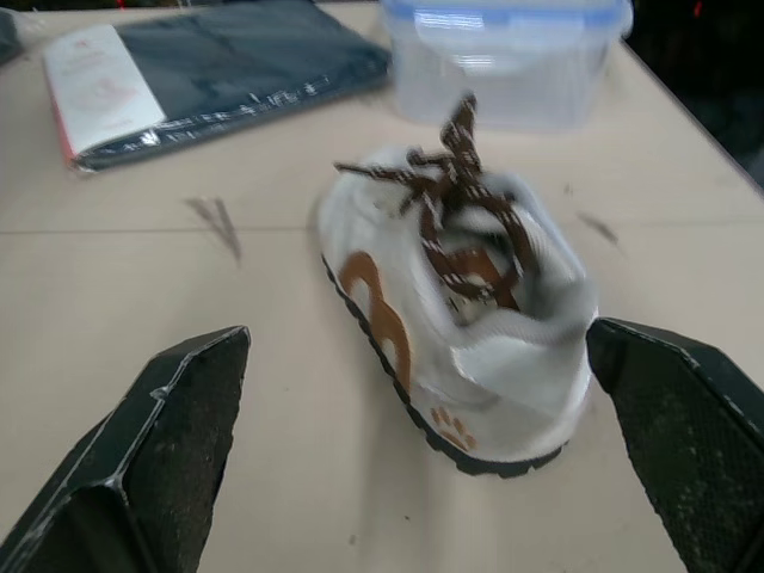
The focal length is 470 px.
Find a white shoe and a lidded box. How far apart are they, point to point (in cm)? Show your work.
White shoe: pixel (503, 359), depth ~ 12.1 cm
Lidded box: pixel (507, 59), depth ~ 25.6 cm
Difference in the image plane ~ 15.2 cm
Depth difference = 25.6 - 12.1 = 13.5 cm
Distance = sqrt(difference in the image plane**2 + depth difference**2) = sqrt(15.2**2 + 13.5**2) = 20.3 cm
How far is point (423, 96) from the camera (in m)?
0.279
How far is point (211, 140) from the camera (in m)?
0.303
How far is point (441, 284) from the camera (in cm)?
13.0
